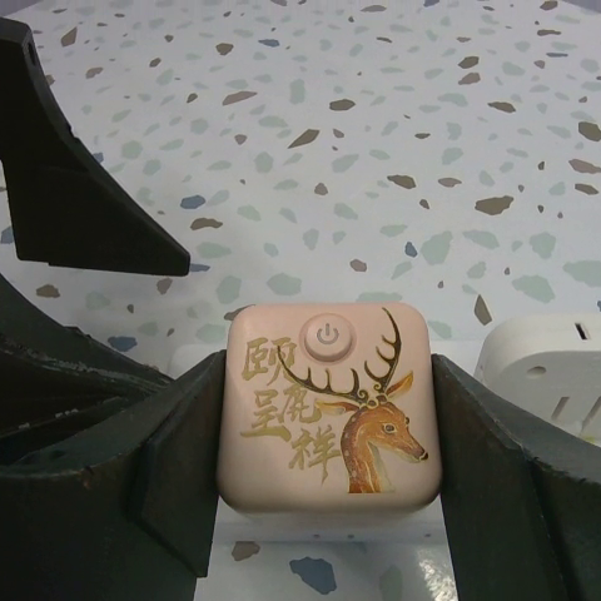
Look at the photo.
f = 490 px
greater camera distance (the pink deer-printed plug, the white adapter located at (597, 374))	white adapter
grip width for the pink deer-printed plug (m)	0.054
